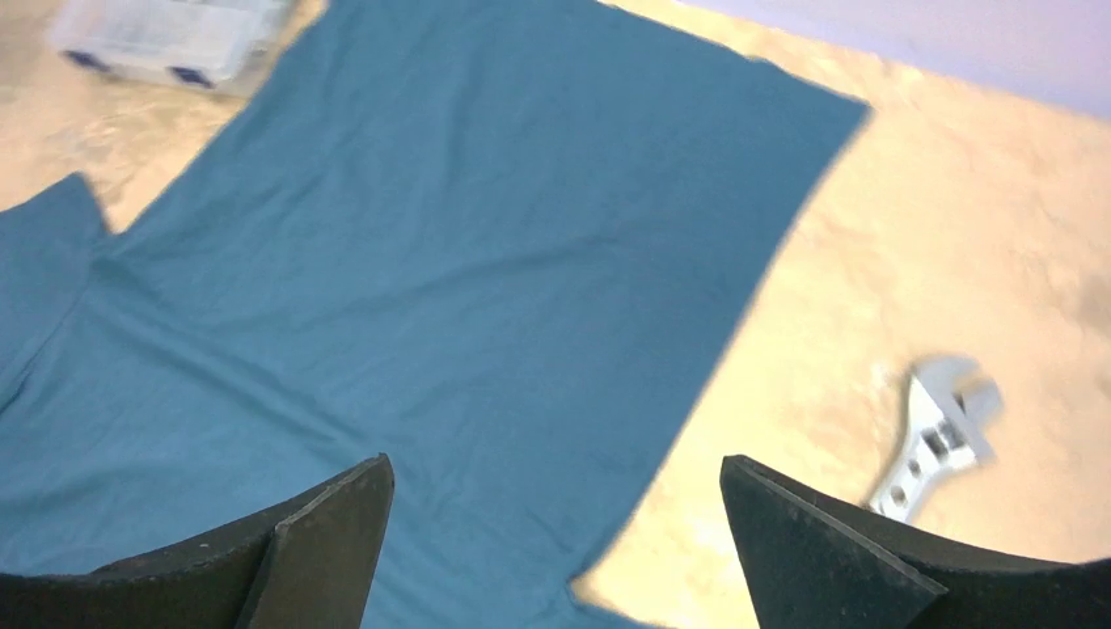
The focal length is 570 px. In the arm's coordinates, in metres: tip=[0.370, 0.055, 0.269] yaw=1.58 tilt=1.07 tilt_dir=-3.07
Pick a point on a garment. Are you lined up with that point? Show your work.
Garment: at (434, 278)
Where the gripper would land if lowered straight down: (602, 495)
Gap right in the image ≈ -0.126 m
Gap up in the image ≈ 0.165 m
Image right, in the arm's axes = (cos(yaw), sin(yaw)) = (cos(1.58), sin(1.58)) = (-0.009, 1.000)
Image up, in the arm's axes = (-sin(yaw), cos(yaw)) = (-1.000, -0.009)
Move = gap right · image right + gap up · image up = -0.126 · (-0.009, 1.000) + 0.165 · (-1.000, -0.009) = (-0.164, -0.127) m
Goal = tip + move = (0.370, 0.055) + (-0.164, -0.127) = (0.206, -0.072) m
Distance to move = √((-0.164)² + (-0.127)²) = 0.207 m
Lined up (within 0.02 m)? 0.207 ≥ 0.02, so no
